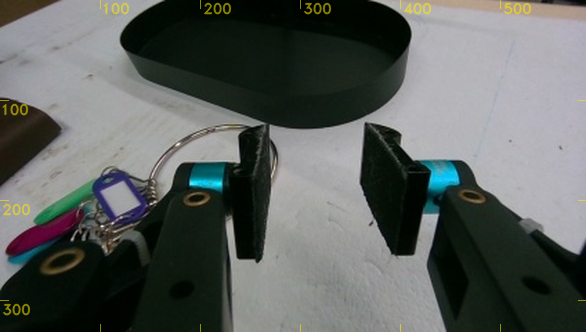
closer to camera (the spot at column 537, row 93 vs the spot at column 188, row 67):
spot at column 537, row 93
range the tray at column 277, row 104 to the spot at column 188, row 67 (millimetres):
144
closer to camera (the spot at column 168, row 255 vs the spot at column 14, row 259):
spot at column 168, row 255
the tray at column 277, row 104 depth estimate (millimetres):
207
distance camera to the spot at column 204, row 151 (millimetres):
219
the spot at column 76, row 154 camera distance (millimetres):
238
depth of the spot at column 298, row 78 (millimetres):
262
